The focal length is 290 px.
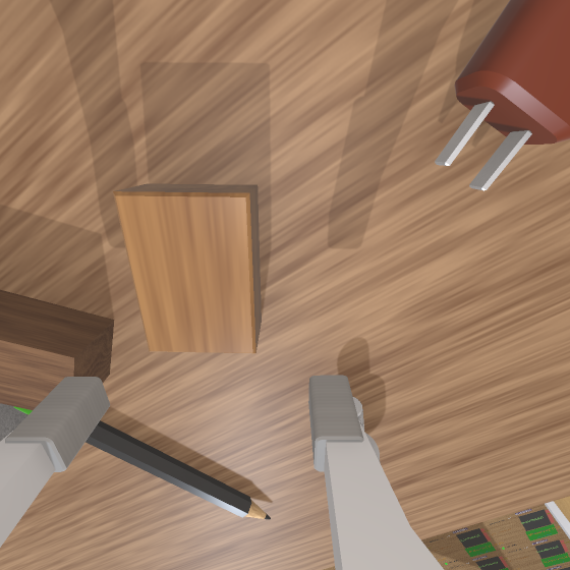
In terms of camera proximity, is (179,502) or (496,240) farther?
(179,502)

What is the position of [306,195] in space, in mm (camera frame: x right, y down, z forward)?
(7, -28, 92)

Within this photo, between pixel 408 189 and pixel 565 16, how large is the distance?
0.145 feet

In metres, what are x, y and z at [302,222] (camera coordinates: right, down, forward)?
(0.006, -0.021, 0.096)

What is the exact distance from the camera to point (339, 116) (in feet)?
0.27

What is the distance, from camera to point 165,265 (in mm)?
80

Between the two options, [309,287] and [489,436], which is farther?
[489,436]

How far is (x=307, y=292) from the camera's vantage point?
0.11 m

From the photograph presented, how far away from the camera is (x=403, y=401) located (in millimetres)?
128

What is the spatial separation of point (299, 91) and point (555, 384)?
15.1 centimetres

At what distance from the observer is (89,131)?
8.6 cm

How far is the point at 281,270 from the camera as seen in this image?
4.06 inches

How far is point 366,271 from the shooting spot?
103 mm

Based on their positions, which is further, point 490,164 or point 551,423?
point 551,423

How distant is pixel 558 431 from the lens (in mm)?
134

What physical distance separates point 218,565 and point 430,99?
270mm

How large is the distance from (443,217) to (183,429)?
0.459ft
